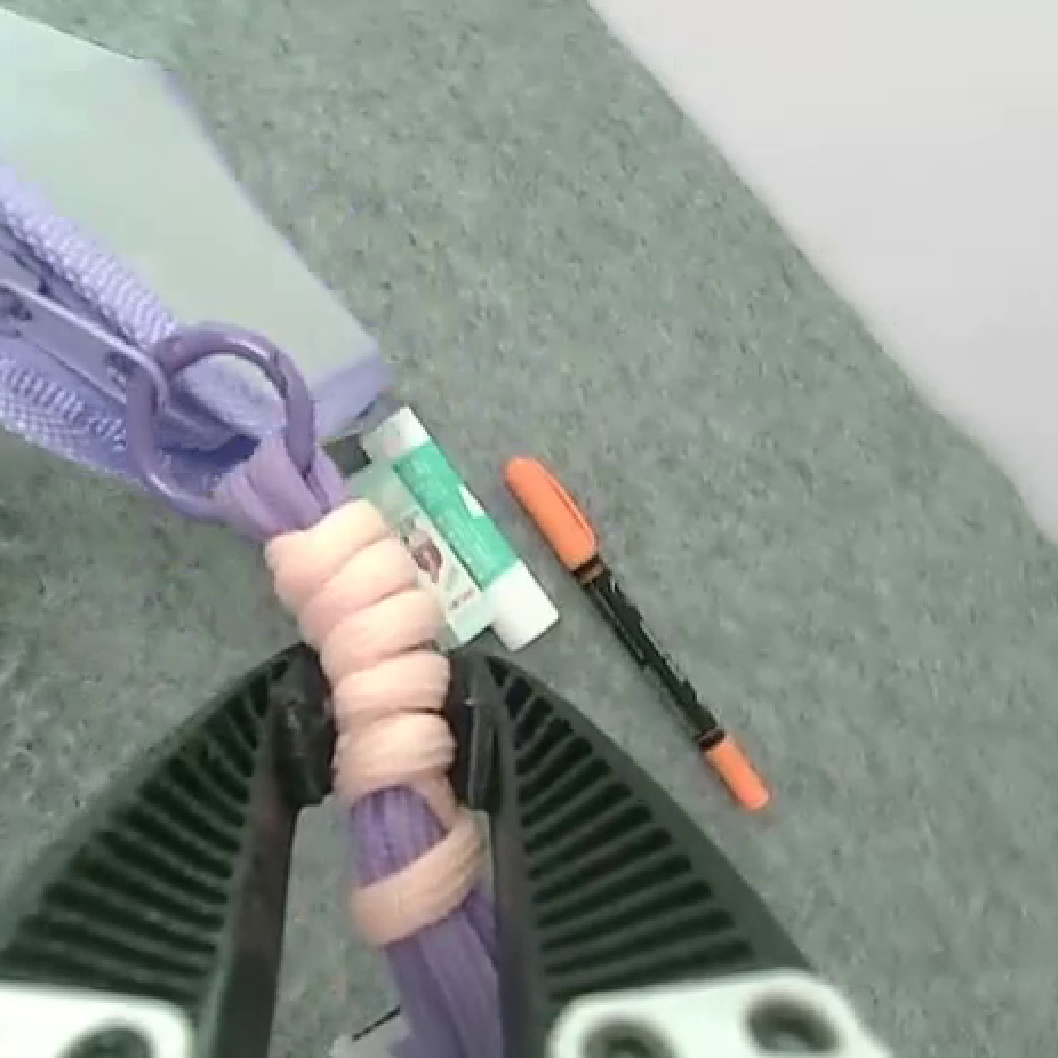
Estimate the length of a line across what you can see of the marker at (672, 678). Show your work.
Physical span ≈ 14.3 cm
Endpoints: (516, 459), (763, 805)
Apparent span = √((763 - 516)² + (805 - 459)²) = 425 px
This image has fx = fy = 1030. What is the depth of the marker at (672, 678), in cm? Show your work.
Depth = focal length × physical span / apparent span = 1030 × 14.3 / 425 = 34.7 cm
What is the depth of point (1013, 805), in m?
0.414
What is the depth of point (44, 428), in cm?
14.4
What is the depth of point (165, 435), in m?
0.143
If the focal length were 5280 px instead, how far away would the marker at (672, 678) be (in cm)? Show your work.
Depth = focal length × physical span / apparent span = 5280 × 14.3 / 425 = 177.7 cm
